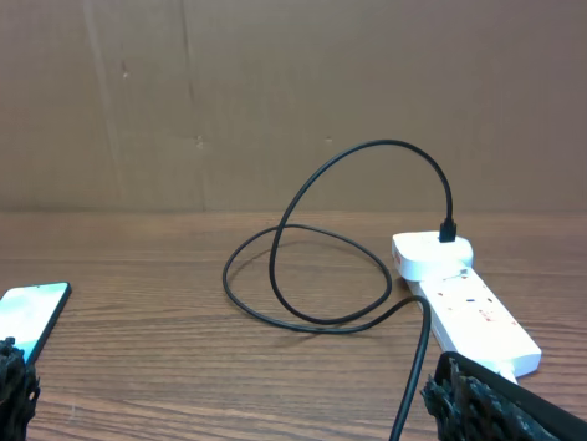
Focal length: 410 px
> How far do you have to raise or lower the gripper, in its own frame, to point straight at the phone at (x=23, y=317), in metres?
Down by 0.193 metres.
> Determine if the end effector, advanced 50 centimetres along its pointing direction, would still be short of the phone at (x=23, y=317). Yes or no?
No.
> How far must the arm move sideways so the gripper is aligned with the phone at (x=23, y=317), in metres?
Left by 0.228 metres.
